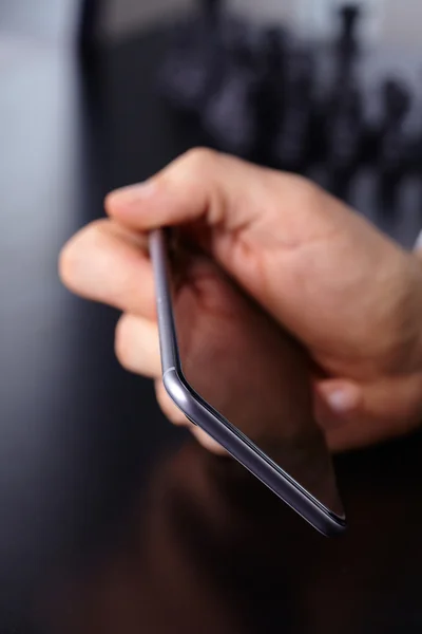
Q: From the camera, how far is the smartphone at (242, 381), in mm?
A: around 393mm
